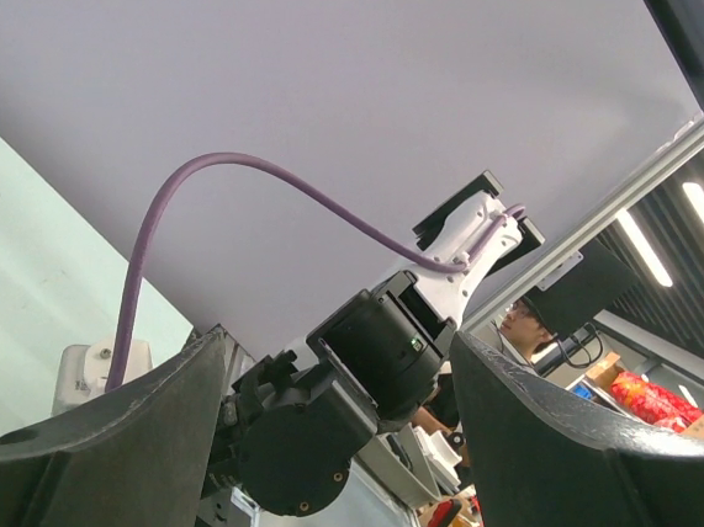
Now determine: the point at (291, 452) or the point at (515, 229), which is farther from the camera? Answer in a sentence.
Seen from the camera, of the point at (291, 452) and the point at (515, 229) the further one is the point at (515, 229).

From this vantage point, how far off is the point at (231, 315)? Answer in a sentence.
Looking through the camera, the point at (231, 315) is about 84.3 cm away.

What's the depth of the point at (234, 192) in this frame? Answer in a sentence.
Seen from the camera, the point at (234, 192) lies at a depth of 79.2 cm.

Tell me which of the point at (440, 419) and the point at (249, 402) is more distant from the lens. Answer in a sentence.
Comparing the point at (440, 419) with the point at (249, 402), the object at greater depth is the point at (440, 419).

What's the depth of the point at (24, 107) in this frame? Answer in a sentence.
Looking through the camera, the point at (24, 107) is about 71.1 cm away.

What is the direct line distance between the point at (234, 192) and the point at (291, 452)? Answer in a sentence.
Going straight from the point at (234, 192) to the point at (291, 452) covers 61.7 cm.

